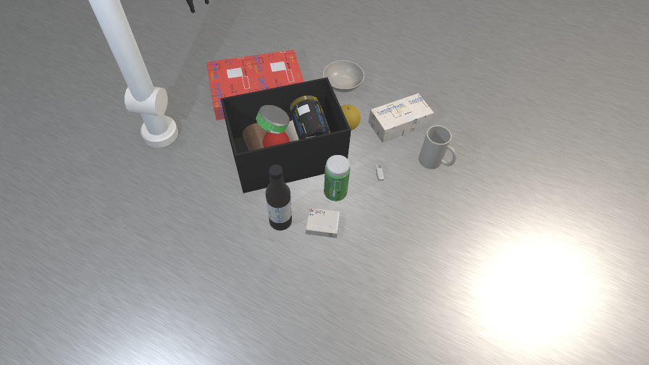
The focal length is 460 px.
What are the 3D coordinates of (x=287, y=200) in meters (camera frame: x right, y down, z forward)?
(-0.089, 0.044, 1.111)

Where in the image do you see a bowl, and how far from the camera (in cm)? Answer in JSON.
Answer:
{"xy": [344, 75], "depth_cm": 153.6}

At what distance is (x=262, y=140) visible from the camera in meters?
1.288

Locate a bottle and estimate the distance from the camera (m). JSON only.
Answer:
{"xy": [278, 200], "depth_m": 1.094}

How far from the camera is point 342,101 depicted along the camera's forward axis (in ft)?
4.850

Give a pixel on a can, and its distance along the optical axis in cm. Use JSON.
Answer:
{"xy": [272, 119], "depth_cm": 120.5}

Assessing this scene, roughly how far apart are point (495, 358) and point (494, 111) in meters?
0.769

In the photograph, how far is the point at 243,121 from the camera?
1.327 m

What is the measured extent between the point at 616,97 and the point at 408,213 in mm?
862

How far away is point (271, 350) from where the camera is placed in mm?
1044

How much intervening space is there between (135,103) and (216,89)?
26.6 cm

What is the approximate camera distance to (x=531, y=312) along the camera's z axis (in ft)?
3.645

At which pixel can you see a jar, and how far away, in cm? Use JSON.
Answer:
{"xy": [336, 177], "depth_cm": 117.2}

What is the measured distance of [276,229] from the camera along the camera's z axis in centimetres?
121.0

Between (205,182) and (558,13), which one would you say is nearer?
(205,182)

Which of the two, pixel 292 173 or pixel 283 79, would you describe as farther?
pixel 283 79

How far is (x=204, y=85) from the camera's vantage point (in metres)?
1.497

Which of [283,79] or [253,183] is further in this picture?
[283,79]

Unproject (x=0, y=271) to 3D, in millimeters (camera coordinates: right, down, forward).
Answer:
(-788, 216, 1129)

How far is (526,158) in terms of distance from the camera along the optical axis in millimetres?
1372

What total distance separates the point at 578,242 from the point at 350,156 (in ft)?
2.133
